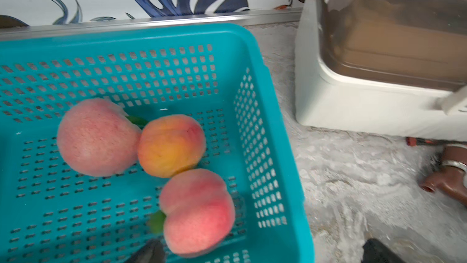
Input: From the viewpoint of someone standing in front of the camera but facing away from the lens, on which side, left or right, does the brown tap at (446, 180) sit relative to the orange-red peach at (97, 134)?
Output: right
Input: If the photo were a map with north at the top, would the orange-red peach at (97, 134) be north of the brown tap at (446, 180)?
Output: yes
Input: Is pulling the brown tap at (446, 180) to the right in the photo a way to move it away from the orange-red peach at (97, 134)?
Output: yes
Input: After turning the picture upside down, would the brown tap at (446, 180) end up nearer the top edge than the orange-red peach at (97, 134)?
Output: yes
